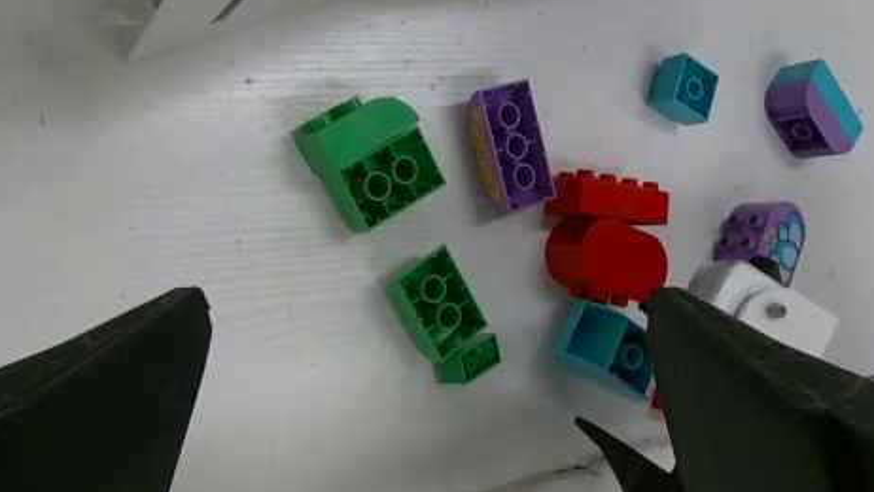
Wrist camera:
Q: In a pixel editor, which arrow, left or right, would you hold to drag a marker placed on the purple-and-teal lego located at (814, 118) over to the red lego located at (587, 193)?
A) right B) left
A: B
Q: Which direction word would guide someone correctly about where the purple lego located at (504, 122) is relative to the purple-and-teal lego located at (814, 118), right or left?
A) right B) left
A: B
Q: Is the red lego located at (587, 193)'s pixel x-coordinate less than half the image width?
A) no B) yes
A: A
